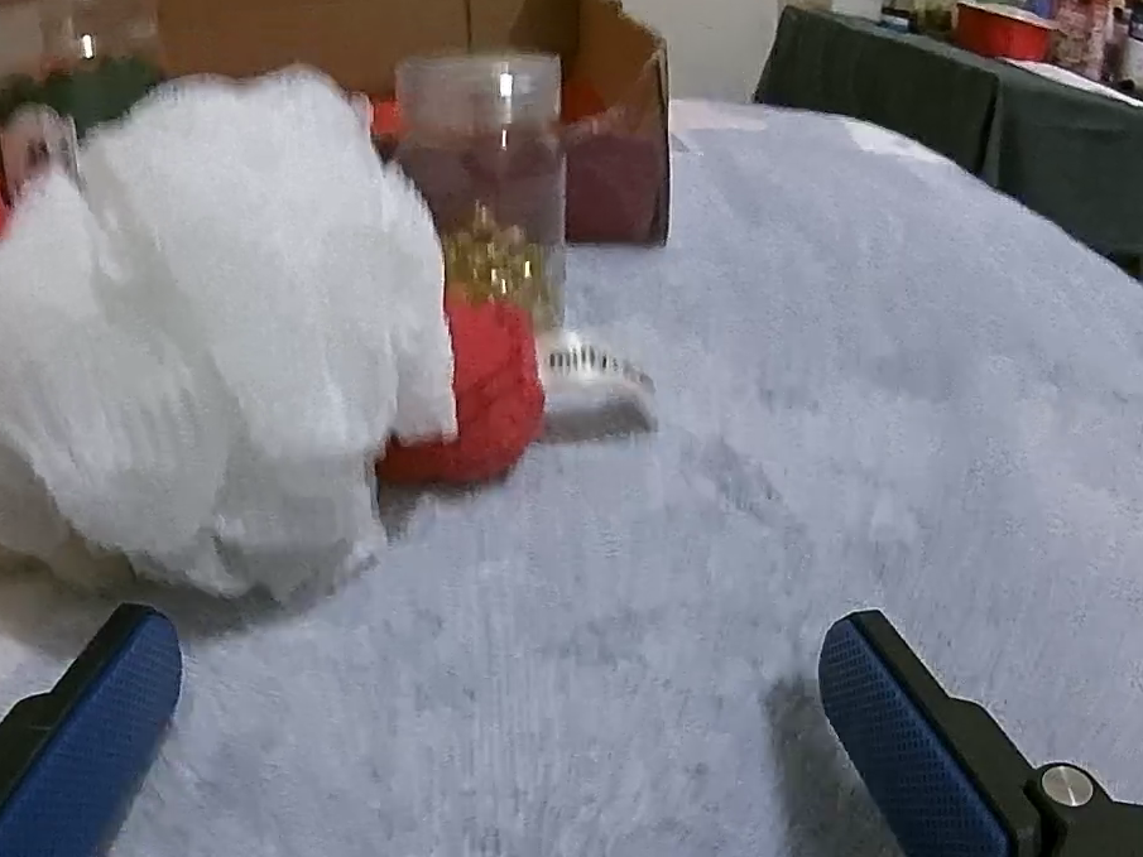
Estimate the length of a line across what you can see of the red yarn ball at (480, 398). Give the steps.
Real size ≈ 4.1 cm
Opposite edges: (446, 485), (516, 307)
Apparent size = √((516 − 446)² + (485 − 307)²) = 191 px
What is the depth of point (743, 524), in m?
0.15
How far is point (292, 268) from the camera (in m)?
0.11
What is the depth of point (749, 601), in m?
0.13
